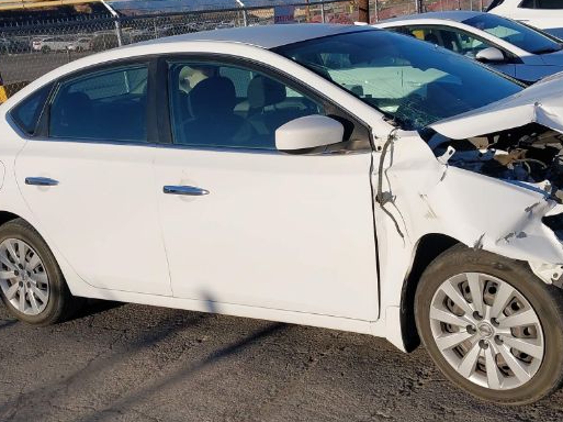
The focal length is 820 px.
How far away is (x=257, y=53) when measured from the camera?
429 cm

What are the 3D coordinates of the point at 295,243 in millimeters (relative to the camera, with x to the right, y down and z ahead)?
(71, 158, 4015)

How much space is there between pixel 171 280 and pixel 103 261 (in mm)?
521

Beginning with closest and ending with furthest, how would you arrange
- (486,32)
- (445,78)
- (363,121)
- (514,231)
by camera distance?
1. (514,231)
2. (363,121)
3. (445,78)
4. (486,32)

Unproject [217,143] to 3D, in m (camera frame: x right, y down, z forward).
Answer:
(-0.33, -0.36, 4.35)

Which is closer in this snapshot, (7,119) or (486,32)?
(7,119)

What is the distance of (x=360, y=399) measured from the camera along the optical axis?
3.92 meters

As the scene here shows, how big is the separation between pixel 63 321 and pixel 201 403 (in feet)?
5.45

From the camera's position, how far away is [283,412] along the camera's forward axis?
3.91m

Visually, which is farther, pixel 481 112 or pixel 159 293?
pixel 159 293

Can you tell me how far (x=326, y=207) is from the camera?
3.88m

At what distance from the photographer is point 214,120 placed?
4.41 metres

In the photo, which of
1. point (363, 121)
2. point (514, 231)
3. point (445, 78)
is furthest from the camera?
point (445, 78)

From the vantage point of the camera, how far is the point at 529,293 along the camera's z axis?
11.0 ft

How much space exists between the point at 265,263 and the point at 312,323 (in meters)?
0.39

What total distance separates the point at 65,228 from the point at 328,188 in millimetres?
1869

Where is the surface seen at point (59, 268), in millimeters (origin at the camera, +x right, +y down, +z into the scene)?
(-1364, 355, 5153)

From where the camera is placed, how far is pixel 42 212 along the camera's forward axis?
5039 millimetres

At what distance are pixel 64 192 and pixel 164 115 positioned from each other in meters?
0.82

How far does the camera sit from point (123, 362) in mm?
4716

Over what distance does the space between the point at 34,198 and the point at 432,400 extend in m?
2.70

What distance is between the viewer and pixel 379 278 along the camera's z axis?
3.81 m
